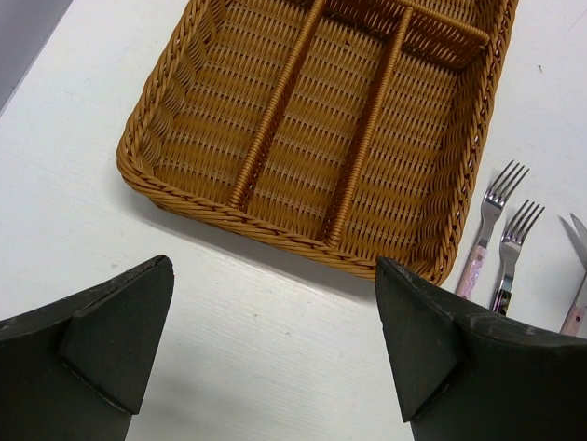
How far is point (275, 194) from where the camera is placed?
0.353 meters

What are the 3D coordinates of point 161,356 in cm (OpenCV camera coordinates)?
(-11.6, 12.0, 31.7)

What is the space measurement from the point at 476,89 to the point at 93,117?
37.3cm

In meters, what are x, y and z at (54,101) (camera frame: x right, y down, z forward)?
(-0.229, -0.114, 0.342)

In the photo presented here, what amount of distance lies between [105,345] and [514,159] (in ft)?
1.474

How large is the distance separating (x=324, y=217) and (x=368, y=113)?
10.6 cm

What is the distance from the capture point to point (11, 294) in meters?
0.307

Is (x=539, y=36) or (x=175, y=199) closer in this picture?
(x=175, y=199)

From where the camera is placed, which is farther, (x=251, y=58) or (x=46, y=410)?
(x=251, y=58)

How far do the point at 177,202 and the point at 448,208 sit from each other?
23.5cm

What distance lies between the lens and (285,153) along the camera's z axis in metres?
0.363

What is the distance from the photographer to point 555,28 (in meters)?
0.461

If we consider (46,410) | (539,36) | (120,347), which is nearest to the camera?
(46,410)

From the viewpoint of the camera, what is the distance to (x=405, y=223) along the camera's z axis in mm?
370

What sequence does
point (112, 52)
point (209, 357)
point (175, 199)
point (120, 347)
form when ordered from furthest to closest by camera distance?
point (112, 52) > point (209, 357) > point (175, 199) > point (120, 347)

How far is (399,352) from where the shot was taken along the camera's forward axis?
0.118 m

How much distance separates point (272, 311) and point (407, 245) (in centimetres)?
14.7

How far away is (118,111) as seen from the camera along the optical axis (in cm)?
35.0

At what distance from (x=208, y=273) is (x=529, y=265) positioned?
0.335 meters

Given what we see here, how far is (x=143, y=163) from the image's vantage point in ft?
1.000

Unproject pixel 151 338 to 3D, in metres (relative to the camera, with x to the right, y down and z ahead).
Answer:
(-0.050, 0.041, 0.126)

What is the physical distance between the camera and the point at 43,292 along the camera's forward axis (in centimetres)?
31.1

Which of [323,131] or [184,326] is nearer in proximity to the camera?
[184,326]
